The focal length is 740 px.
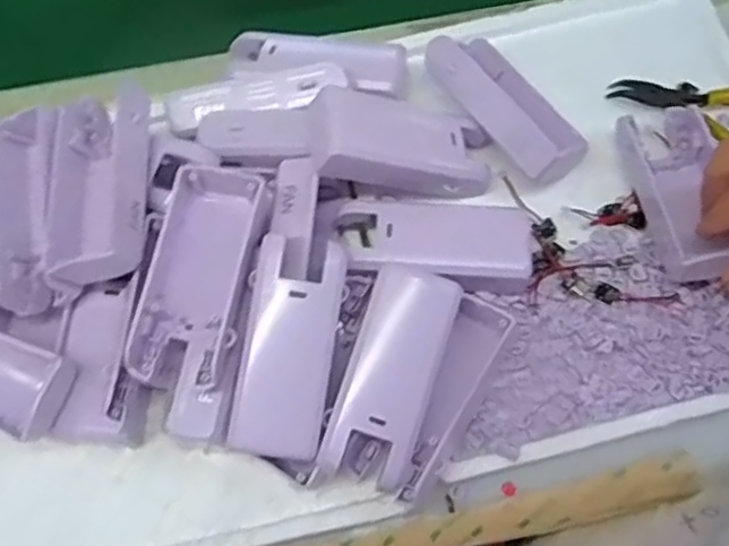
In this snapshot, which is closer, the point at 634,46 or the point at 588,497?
the point at 588,497

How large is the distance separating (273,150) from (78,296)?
131mm

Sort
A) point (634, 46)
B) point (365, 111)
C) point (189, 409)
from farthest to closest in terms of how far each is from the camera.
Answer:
point (634, 46) → point (365, 111) → point (189, 409)

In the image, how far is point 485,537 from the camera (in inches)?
15.32

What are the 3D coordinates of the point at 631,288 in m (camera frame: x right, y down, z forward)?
(0.149, 0.009, 0.407)

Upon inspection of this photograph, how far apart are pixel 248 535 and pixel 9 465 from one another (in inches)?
5.43

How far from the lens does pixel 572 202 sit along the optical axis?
1.430ft

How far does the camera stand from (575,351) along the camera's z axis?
1.303 ft

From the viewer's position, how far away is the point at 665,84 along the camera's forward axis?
0.465 metres

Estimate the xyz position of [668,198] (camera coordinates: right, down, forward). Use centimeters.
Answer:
(18.0, -4.4, 43.2)

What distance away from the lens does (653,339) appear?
0.397 m

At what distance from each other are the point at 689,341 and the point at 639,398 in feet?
0.142

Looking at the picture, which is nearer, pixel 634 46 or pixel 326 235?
pixel 326 235

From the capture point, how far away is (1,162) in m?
0.418

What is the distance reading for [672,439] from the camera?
416 millimetres

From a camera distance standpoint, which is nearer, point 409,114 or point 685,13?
point 409,114

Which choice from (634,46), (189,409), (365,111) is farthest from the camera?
(634,46)

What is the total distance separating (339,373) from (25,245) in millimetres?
192

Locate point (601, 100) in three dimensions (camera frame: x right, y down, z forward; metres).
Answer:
(0.149, -0.109, 0.461)

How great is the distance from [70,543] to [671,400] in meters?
0.321

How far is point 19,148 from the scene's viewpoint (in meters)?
0.423

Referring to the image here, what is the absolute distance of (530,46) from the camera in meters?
0.469

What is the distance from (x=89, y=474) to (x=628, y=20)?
426 mm
